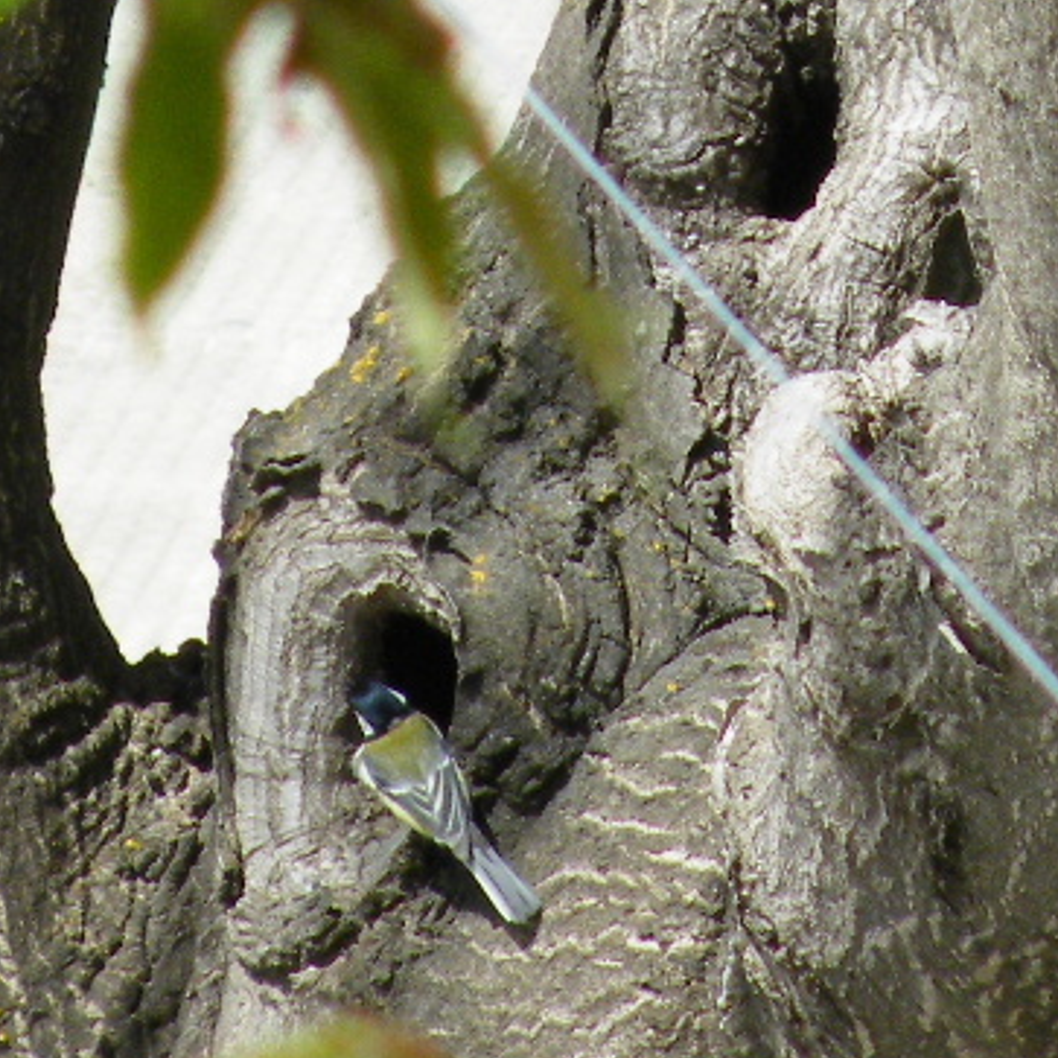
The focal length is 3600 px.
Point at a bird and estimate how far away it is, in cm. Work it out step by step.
Position in the image: (432, 791)
Edges: (357, 692), (529, 922)
Apparent size = √((529 − 357)² + (922 − 692)²) = 287 px
Actual size ≈ 14.4 cm
Depth = focal length × actual size ÷ apparent size = 3600 × 14.4 ÷ 287 = 180.6 cm
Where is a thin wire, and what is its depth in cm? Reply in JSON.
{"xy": [969, 590], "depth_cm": 146.7}
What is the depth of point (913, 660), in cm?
149.3
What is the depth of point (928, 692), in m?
1.49
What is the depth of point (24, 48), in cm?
193.9
